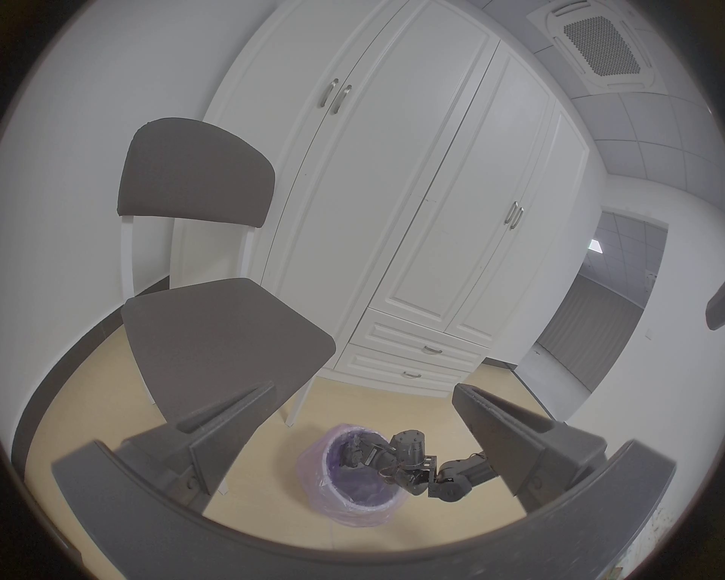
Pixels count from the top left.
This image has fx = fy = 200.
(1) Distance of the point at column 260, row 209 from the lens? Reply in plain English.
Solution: Relative to the camera, the point at column 260, row 209 sits at a depth of 488 mm.
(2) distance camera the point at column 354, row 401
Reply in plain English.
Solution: The point at column 354, row 401 has a depth from the camera of 856 mm.
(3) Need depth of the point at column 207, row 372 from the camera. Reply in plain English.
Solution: From the lens, the point at column 207, row 372 is about 244 mm away.
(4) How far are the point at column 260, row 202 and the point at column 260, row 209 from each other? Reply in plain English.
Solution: The actual distance between the point at column 260, row 202 and the point at column 260, row 209 is close to 20 mm.
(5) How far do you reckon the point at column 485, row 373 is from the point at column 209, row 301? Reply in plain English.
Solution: As the crow flies, the point at column 485, row 373 to the point at column 209, row 301 is 2229 mm.
